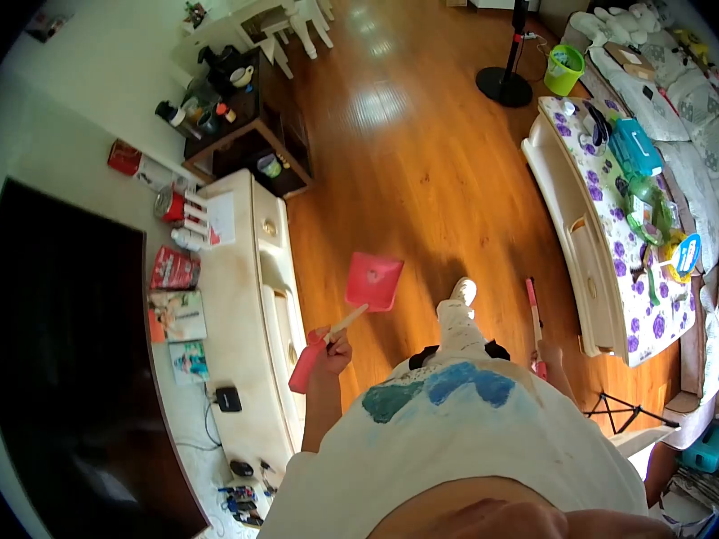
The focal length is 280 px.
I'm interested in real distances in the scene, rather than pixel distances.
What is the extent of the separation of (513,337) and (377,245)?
816 mm

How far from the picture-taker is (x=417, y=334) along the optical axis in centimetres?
123.7

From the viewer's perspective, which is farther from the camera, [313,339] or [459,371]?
[313,339]

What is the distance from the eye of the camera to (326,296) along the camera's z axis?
1.388m

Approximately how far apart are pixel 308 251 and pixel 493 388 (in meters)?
1.298

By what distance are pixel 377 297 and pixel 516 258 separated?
0.741 m

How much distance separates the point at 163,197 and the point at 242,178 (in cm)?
36.1

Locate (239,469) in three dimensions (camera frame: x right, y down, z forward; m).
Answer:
(-0.495, 0.799, 0.821)

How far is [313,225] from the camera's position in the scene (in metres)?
1.489

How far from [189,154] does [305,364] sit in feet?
3.519

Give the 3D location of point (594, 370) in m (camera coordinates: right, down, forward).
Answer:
(1.275, 0.536, 1.016)

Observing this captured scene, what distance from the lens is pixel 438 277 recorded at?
1.292 m

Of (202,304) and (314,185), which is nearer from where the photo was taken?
(202,304)

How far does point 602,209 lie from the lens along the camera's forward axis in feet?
2.392

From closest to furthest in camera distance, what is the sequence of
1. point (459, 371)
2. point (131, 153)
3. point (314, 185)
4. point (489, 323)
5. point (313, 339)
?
point (459, 371) < point (313, 339) < point (131, 153) < point (489, 323) < point (314, 185)

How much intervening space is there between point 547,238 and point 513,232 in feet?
0.683

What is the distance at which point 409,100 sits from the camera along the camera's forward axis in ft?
4.800

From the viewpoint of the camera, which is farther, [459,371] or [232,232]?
[232,232]

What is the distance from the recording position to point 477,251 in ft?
4.153

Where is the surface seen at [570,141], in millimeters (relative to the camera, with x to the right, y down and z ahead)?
(852, -533, 790)

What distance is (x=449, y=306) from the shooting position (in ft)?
3.606

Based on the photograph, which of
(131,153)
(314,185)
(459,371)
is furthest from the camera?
(314,185)

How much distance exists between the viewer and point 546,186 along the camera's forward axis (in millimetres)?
1127
